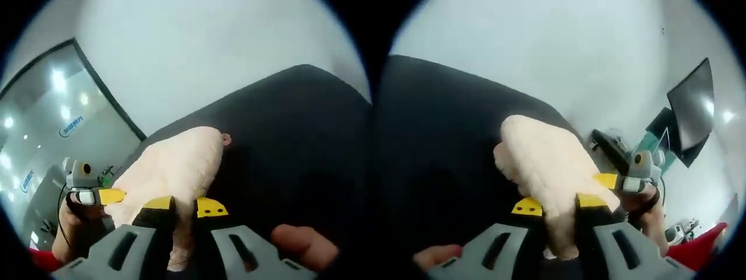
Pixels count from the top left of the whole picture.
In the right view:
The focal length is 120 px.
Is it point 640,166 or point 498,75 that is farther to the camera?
point 498,75

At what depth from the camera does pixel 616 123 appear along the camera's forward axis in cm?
126.7

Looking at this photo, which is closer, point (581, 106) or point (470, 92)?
point (470, 92)

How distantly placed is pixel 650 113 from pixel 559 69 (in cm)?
178.7

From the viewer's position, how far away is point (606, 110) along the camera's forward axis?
3.368 feet

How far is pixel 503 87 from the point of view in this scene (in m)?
0.461

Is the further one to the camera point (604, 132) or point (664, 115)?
point (604, 132)

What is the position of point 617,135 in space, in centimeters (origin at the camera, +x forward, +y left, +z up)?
(146.9, -71.0, 6.8)

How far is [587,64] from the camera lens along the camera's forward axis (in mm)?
614

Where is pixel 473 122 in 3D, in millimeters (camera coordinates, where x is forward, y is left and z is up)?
(205, 182, 36)

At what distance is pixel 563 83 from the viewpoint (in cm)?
65.6

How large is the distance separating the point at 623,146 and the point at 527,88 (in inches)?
46.56

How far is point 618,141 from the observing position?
4.375 feet

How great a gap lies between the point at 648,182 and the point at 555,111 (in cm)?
61.3

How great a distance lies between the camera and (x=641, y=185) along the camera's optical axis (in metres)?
0.201

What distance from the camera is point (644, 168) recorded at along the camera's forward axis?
23.2 cm

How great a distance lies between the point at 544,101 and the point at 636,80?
35.20 inches

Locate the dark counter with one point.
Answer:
(437,134)
